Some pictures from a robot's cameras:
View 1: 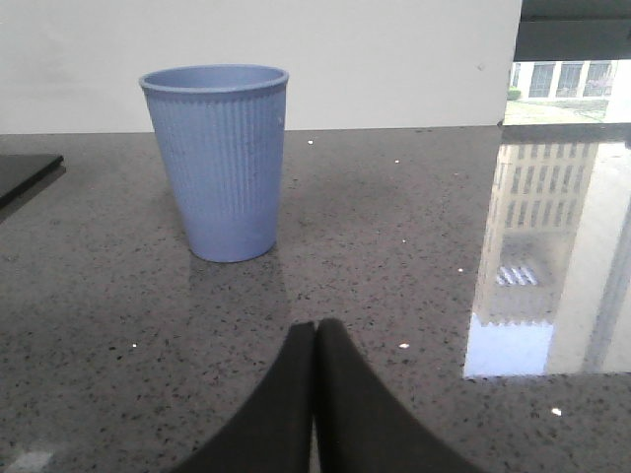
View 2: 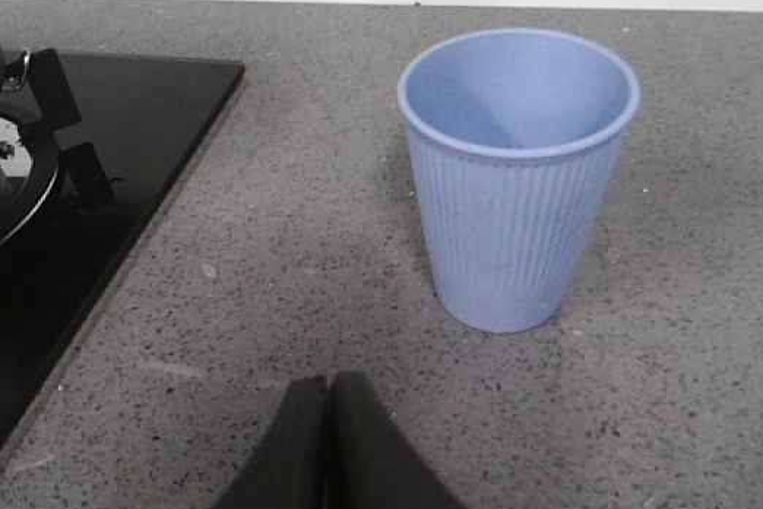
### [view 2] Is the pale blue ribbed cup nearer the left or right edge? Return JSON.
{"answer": "right"}

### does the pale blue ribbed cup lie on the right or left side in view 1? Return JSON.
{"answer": "left"}

